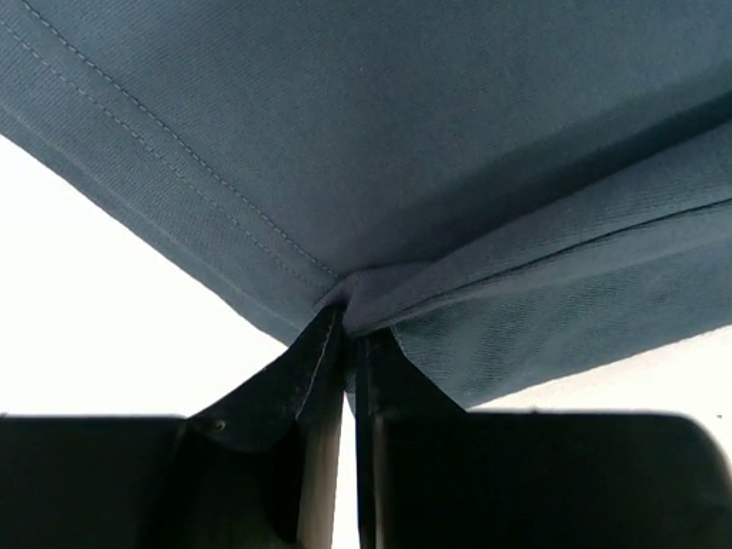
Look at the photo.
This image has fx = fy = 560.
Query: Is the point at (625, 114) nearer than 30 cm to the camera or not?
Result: yes
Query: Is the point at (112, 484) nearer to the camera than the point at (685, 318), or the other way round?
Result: point at (112, 484)
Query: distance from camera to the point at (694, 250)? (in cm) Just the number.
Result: 13.3
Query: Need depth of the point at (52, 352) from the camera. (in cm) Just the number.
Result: 17.3
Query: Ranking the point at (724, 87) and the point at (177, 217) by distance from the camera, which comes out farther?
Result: point at (177, 217)
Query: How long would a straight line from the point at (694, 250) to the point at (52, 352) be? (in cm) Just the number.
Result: 18.4
